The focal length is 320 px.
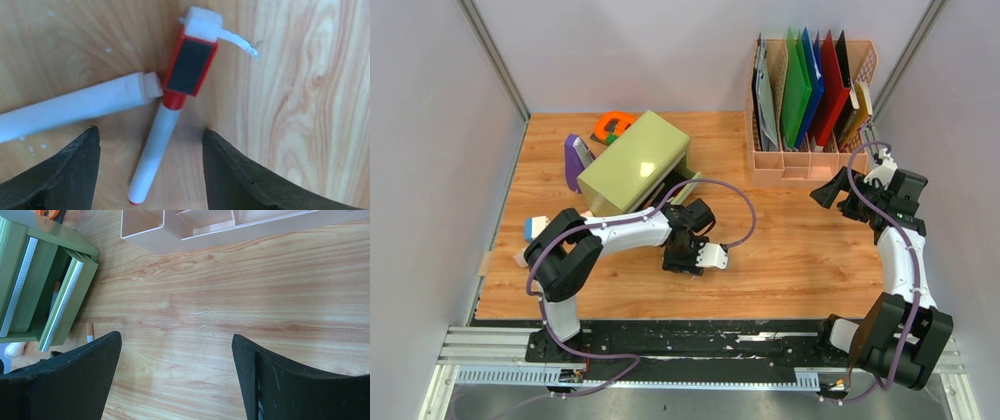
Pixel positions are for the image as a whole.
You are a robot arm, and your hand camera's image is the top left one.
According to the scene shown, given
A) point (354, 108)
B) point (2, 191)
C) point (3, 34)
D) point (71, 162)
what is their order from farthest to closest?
point (354, 108) → point (3, 34) → point (71, 162) → point (2, 191)

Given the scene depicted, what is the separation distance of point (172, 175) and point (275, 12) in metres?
0.096

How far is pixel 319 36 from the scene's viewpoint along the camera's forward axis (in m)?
0.122

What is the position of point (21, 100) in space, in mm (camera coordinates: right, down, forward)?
(-73, -2, 138)

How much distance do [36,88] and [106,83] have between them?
3.3 cm

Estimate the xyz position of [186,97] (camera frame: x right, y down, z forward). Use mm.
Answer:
(0, -3, 138)

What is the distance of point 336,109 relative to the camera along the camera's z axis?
14.4 centimetres

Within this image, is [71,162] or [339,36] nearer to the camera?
[71,162]

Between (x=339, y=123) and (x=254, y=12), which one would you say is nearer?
(x=254, y=12)

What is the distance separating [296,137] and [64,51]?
0.359 feet

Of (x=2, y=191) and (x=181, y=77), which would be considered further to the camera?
(x=181, y=77)

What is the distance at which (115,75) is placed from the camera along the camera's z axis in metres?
0.130

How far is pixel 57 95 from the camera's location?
0.136 m

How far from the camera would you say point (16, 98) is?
0.450 feet

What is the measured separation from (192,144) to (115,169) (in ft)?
0.144

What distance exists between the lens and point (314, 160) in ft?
0.537

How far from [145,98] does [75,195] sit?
0.155 ft

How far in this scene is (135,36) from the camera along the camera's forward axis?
0.120 meters

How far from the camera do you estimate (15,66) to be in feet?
0.415

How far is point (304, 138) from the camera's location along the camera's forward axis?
6.07 inches

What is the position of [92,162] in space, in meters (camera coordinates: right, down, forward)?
(-0.036, 0.022, 0.123)

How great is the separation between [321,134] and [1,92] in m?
0.145

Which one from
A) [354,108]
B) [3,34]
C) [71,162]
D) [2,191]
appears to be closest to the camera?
[2,191]
